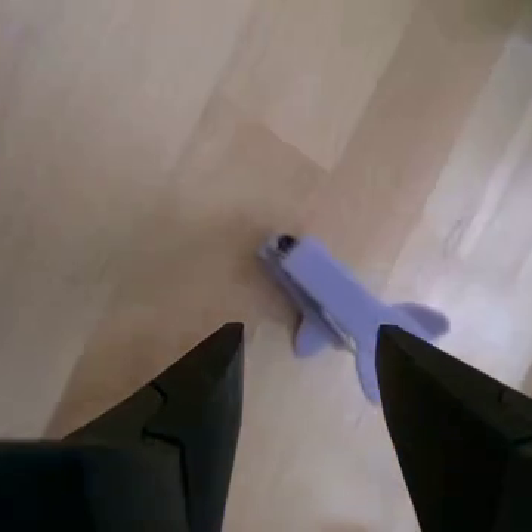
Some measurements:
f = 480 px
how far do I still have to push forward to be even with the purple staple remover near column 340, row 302 about 2.3 centimeters
